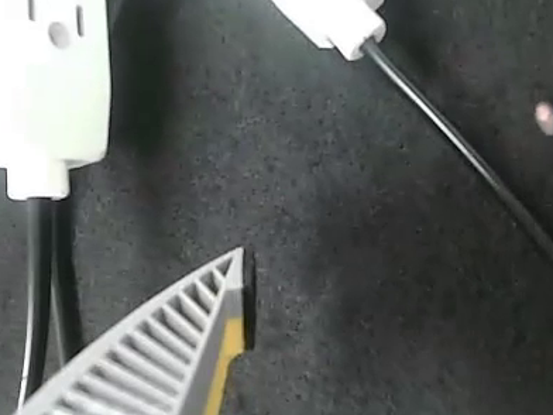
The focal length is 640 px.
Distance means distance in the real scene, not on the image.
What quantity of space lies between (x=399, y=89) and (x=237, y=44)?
0.039m

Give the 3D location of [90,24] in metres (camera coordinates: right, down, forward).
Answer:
(-0.039, -0.039, 0.135)

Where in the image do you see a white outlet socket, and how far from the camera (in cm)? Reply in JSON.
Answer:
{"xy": [23, 51], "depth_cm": 12.2}

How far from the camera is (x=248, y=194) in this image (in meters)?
0.144

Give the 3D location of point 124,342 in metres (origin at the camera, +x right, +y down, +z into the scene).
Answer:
(-0.024, 0.021, 0.102)

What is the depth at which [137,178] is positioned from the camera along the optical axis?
15.3 centimetres

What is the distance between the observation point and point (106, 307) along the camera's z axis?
0.513 ft

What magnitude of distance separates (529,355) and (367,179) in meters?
0.046

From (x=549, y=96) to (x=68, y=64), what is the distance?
0.096 metres

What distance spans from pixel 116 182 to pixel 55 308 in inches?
1.37

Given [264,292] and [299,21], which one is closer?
[299,21]

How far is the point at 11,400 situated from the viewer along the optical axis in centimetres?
16.6

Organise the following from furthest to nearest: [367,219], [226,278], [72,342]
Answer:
[72,342] > [367,219] > [226,278]

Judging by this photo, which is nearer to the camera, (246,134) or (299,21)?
(299,21)

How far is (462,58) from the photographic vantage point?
0.421 feet

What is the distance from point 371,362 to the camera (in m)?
0.137

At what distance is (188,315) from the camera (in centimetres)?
11.1

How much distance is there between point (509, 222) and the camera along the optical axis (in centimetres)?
12.7
